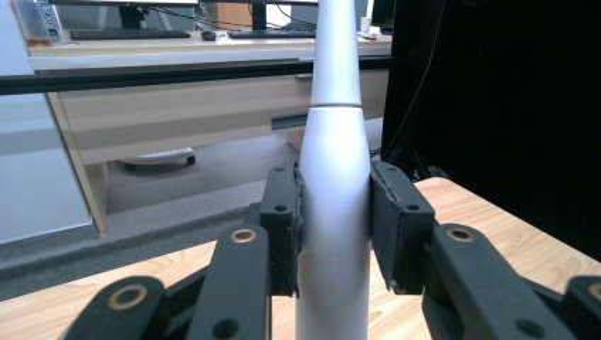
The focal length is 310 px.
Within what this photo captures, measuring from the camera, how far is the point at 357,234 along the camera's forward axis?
0.096 m

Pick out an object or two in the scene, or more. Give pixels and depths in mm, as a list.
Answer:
- toothbrush (335,213): 94 mm

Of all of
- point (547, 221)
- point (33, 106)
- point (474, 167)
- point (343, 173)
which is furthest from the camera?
point (474, 167)

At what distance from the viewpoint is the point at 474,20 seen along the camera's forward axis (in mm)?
1171

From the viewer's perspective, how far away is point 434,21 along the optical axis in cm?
119.0

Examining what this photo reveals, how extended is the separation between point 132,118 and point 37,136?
292mm

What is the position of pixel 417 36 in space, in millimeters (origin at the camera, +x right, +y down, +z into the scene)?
(483, -557, 1269)

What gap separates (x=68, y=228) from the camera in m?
1.198

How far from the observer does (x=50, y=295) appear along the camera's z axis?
1.089 ft

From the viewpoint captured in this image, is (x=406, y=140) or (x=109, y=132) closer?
(x=109, y=132)

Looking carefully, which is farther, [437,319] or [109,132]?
[109,132]

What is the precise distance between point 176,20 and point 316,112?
189.3cm

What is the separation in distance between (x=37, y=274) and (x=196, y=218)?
56.3 centimetres

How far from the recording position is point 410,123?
1384 millimetres

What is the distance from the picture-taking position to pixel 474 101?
124.1cm

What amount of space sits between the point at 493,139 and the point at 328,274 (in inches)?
52.88

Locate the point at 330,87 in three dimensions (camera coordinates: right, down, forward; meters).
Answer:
(0.009, -0.026, 0.095)

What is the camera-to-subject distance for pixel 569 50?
3.069ft
